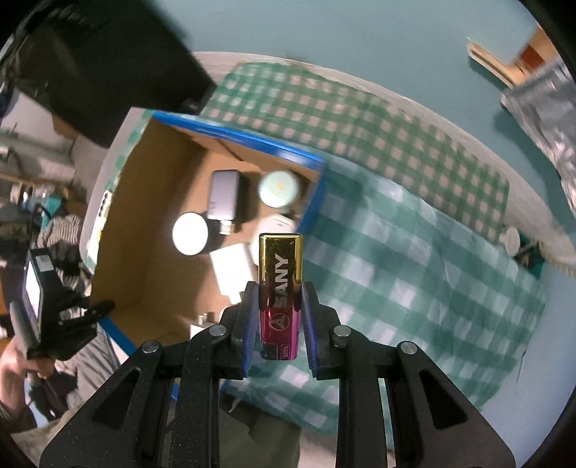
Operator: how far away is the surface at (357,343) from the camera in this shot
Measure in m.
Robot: ~0.068 metres
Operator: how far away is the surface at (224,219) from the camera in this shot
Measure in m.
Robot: ~0.263 metres
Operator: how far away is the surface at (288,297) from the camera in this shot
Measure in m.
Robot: ~0.115 metres
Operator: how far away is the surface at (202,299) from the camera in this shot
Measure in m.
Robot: ~0.304 metres
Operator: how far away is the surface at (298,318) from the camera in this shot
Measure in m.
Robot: ~0.118 metres
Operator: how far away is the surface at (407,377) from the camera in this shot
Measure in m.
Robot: ~0.050 metres
